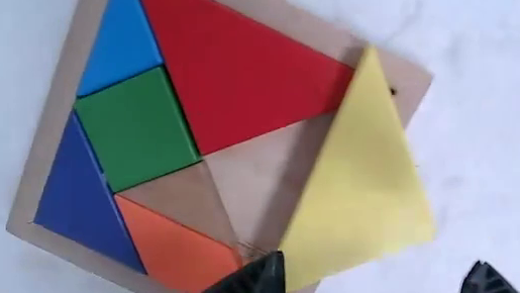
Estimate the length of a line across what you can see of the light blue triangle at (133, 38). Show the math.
Real size ≈ 2.0 cm
Endpoints: (99, 27), (156, 46)
Size in the image = √((156 - 99)² + (46 - 27)²) = 60 px
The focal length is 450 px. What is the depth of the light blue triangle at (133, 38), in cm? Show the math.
Distance = focal length · real size / size in the image = 450 · 2.0 / 60 = 15.0 cm
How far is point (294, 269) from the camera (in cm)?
17.1
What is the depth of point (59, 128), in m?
0.167
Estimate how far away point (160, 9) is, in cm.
15.0
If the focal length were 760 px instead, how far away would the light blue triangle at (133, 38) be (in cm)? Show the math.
Distance = focal length · real size / size in the image = 760 · 2.0 / 60 = 25.3 cm
